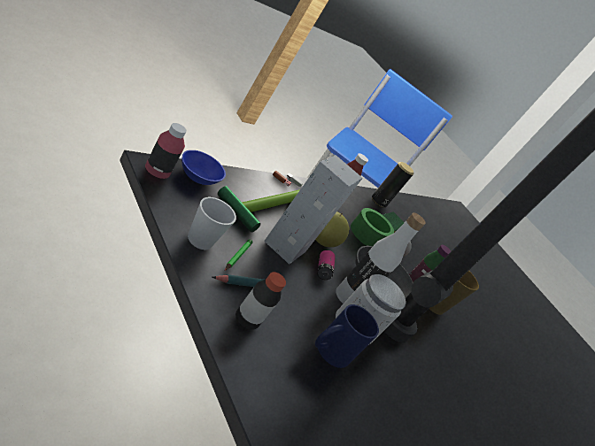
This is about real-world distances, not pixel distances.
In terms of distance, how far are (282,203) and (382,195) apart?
1.298ft

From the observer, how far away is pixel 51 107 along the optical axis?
2380 mm

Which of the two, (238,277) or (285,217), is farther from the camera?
(285,217)

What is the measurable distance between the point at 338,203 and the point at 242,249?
0.201 metres

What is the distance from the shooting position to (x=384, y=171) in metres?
2.735

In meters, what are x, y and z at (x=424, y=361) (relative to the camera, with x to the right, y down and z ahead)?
(0.257, 0.280, 1.039)

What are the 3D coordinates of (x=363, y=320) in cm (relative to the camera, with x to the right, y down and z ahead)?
(11.6, 17.2, 90.7)

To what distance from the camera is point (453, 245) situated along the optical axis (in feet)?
5.106

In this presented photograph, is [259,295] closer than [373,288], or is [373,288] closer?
[259,295]

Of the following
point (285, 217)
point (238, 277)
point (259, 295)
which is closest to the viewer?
point (259, 295)

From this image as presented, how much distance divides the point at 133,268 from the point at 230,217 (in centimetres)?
113.2

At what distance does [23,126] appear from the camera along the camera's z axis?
2.183 metres

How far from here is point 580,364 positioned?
1425 mm

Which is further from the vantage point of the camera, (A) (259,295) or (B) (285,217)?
(B) (285,217)

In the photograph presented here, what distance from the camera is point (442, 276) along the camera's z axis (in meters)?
0.962

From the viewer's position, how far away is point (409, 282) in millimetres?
1170

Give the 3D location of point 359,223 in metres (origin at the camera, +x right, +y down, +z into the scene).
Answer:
(0.153, 0.001, 1.259)

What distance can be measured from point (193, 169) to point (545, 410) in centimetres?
94.3

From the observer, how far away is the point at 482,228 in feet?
2.980

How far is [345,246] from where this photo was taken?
1206mm

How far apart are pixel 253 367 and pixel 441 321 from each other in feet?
1.855

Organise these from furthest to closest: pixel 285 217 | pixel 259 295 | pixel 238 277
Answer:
1. pixel 285 217
2. pixel 238 277
3. pixel 259 295

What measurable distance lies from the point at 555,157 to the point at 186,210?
2.133 ft
